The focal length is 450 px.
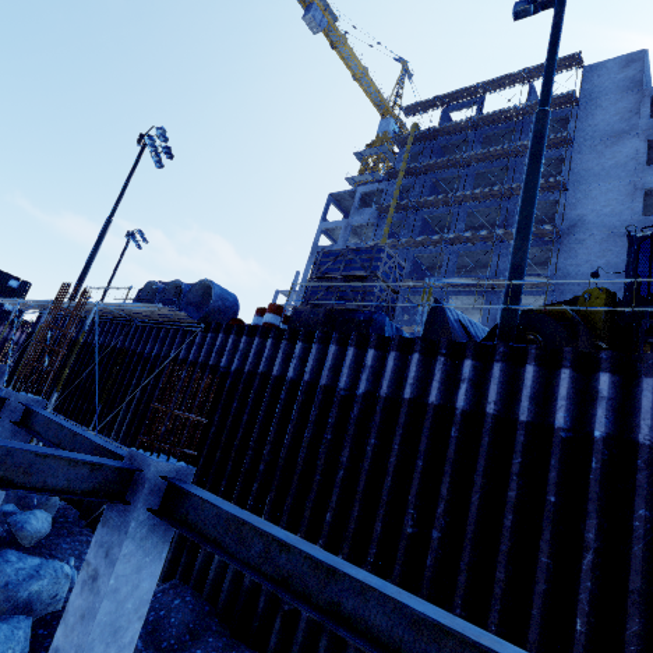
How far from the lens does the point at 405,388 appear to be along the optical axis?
858cm

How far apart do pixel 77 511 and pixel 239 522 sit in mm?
11811

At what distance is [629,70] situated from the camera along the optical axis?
114ft

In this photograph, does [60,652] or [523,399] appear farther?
[523,399]

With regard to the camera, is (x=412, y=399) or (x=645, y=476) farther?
(x=412, y=399)

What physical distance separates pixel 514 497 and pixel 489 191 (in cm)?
3392

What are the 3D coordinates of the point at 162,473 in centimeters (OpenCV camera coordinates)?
(-188, 167, 505)

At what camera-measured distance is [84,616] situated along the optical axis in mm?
4669

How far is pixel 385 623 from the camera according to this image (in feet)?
10.7

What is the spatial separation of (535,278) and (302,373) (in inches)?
1014

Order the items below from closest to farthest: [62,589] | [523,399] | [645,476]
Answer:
1. [645,476]
2. [523,399]
3. [62,589]

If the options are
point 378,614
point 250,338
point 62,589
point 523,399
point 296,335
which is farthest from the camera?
point 250,338

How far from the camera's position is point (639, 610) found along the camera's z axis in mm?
5744

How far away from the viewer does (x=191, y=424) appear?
5.41m

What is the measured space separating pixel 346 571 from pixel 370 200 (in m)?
48.3

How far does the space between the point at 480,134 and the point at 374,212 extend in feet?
38.2

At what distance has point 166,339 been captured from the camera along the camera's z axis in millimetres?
14189

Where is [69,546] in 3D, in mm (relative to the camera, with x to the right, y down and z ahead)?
(-6648, 5634, 11364)

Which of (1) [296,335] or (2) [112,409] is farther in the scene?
(2) [112,409]

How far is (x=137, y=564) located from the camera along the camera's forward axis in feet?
16.0

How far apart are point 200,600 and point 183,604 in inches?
13.6

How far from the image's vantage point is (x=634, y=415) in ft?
21.4

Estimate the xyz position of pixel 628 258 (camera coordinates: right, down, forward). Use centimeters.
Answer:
(698, -160, 1079)
